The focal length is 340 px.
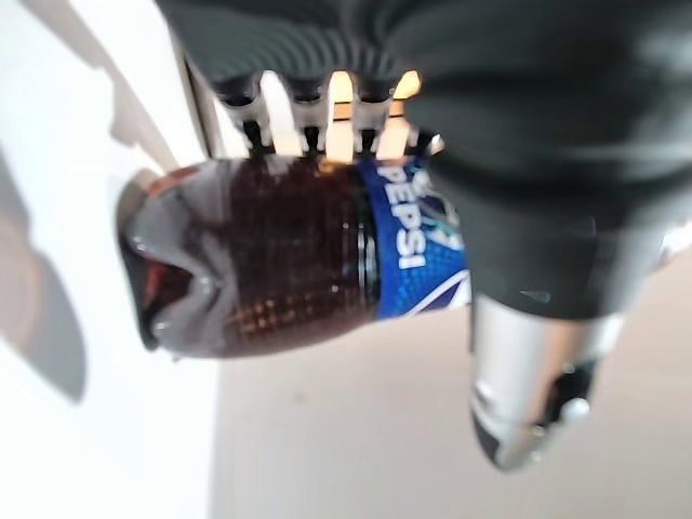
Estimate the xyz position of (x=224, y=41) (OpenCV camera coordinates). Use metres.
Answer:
(-0.031, -0.056, 0.081)

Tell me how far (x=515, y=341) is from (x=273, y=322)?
3.91 inches

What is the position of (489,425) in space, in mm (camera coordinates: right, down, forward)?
(39, 42, 97)

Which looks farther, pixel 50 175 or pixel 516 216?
pixel 50 175

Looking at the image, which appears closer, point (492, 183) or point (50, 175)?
point (492, 183)

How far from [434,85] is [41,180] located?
110mm

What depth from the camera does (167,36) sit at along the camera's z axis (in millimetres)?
223

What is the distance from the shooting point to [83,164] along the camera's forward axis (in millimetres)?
119

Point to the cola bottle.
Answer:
(271,261)

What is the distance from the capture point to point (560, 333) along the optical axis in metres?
0.07

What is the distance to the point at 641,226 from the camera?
5.7cm

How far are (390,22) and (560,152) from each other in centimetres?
3.6

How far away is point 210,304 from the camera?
0.14 meters

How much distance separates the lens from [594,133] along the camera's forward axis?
0.05 meters

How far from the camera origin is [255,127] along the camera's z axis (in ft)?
0.48

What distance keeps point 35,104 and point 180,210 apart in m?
0.05

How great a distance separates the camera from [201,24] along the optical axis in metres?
0.08

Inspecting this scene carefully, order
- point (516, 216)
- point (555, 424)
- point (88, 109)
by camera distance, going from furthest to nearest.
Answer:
point (88, 109) > point (555, 424) > point (516, 216)
